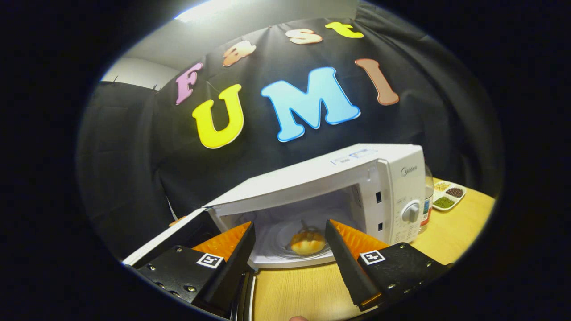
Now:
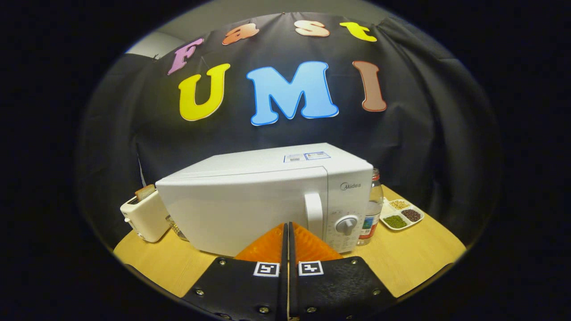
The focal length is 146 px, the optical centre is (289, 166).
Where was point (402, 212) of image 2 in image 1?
[446, 192]
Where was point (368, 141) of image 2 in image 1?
[394, 134]
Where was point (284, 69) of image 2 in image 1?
[296, 81]
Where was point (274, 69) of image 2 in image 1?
[286, 82]
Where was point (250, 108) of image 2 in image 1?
[273, 125]
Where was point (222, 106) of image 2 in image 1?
[245, 128]
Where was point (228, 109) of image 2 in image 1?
[250, 130]
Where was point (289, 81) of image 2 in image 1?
[304, 91]
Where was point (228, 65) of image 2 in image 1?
[239, 85]
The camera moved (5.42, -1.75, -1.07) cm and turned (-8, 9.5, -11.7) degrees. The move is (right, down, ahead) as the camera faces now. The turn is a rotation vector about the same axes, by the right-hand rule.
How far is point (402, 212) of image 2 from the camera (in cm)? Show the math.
Same point in image 1: (446, 192)
Lens distortion: too large to triangulate
Depth ≈ 33.6 cm
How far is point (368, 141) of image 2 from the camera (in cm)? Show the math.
Same point in image 1: (394, 134)
Lens distortion: too large to triangulate
Depth ≈ 54.3 cm
